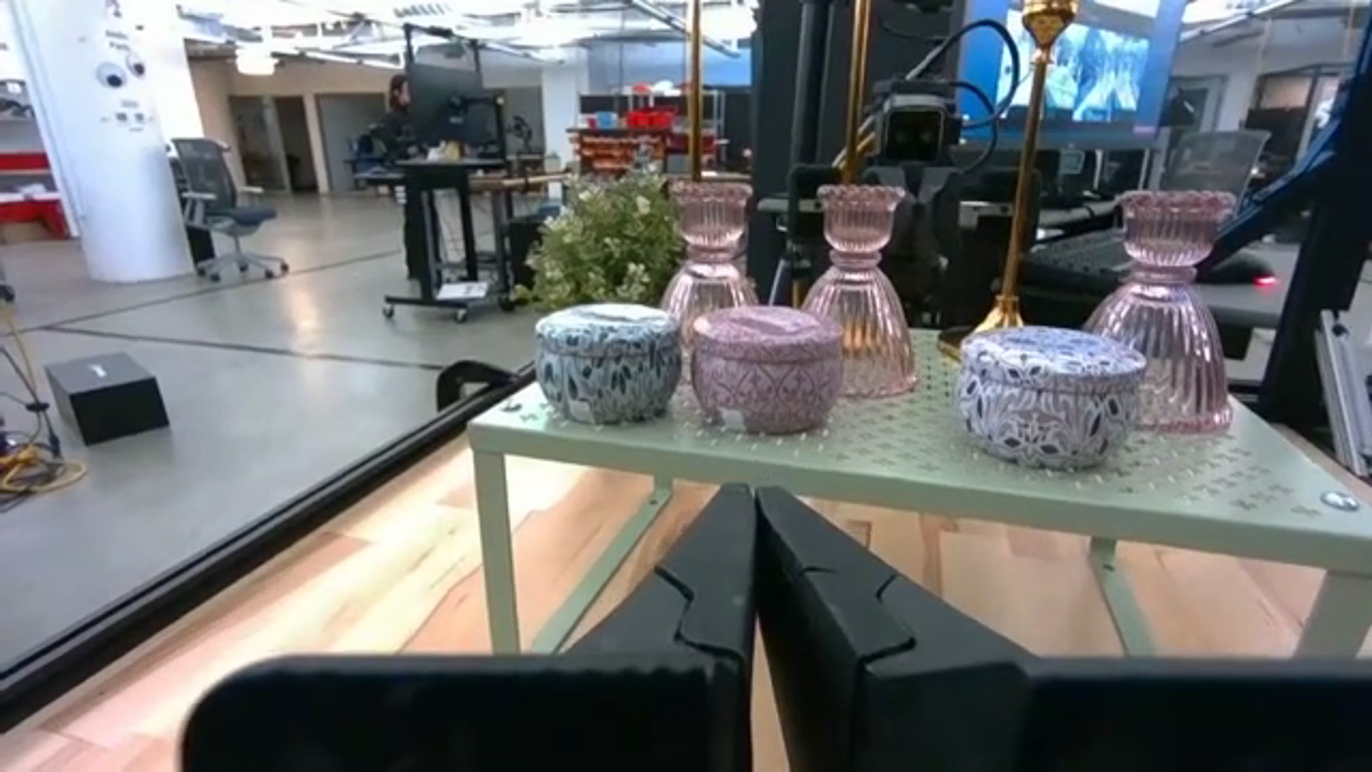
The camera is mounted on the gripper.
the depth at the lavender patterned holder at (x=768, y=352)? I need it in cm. Roughly 29.2 cm from the viewpoint.
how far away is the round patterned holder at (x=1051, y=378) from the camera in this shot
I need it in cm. Close to 26.4 cm.
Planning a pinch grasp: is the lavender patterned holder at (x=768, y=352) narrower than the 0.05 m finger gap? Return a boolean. False
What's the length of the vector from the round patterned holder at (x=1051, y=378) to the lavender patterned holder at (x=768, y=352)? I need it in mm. Close to 109 mm.
